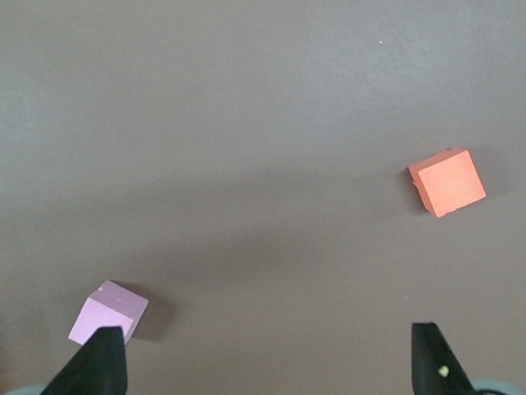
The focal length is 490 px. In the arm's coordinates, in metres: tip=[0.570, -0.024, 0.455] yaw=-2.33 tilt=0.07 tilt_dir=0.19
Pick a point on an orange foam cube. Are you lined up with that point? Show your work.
Orange foam cube: at (445, 177)
Where the gripper would land: (309, 172)
Gap right in the image ~ 0.157 m
Gap up in the image ~ 0.000 m
Image right, in the arm's axes = (cos(yaw), sin(yaw)) = (cos(-2.33), sin(-2.33)) = (-0.688, -0.725)
Image up, in the arm's axes = (-sin(yaw), cos(yaw)) = (0.725, -0.688)
Move = gap right * image right + gap up * image up = 0.157 * (-0.688, -0.725) + 0.000 * (0.725, -0.688) = (-0.108, -0.114) m
New position = tip + move = (0.570, -0.024) + (-0.108, -0.114) = (0.462, -0.138) m
Distance to move = sqrt((-0.108)**2 + (-0.114)**2) = 0.157 m
Lined up (within 0.02 m)? 0.157 >= 0.02, so no
